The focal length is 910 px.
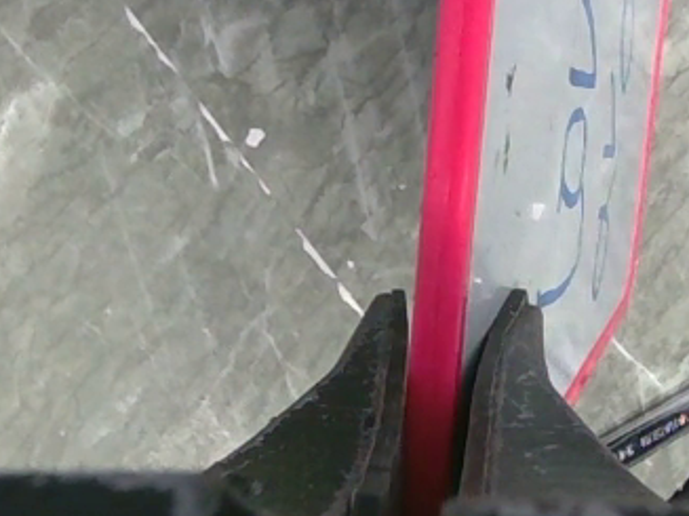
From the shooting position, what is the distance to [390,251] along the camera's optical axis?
0.363m

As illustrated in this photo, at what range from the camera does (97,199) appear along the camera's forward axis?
1.075 feet

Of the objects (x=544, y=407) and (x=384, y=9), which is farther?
(x=384, y=9)

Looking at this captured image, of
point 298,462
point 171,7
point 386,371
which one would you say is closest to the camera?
point 298,462

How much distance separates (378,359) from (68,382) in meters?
0.243

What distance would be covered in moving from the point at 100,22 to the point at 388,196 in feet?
0.395

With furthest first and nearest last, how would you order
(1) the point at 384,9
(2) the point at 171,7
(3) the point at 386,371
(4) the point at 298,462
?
1. (1) the point at 384,9
2. (2) the point at 171,7
3. (3) the point at 386,371
4. (4) the point at 298,462

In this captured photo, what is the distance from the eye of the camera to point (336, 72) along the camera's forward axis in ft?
1.132

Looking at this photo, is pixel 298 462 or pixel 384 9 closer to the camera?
pixel 298 462

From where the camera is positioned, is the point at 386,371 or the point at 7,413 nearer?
the point at 386,371

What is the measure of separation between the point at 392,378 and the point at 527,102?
0.048m

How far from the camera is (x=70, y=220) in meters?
0.326

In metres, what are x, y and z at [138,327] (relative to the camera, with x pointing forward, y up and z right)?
(0.338, -0.024, -0.071)

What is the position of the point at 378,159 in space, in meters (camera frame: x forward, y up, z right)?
(0.355, 0.039, 0.014)

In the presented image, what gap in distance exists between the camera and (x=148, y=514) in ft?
0.121

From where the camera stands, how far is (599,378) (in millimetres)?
402

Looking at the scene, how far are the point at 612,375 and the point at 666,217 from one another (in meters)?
0.077

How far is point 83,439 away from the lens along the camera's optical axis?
13.33 inches

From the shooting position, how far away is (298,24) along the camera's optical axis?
338 mm

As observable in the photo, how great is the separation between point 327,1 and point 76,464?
7.40 inches

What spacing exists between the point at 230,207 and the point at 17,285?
0.074 meters

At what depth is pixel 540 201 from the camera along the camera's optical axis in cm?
14.8

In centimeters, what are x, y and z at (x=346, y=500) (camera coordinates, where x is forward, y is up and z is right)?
(7.4, -1.9, 0.1)
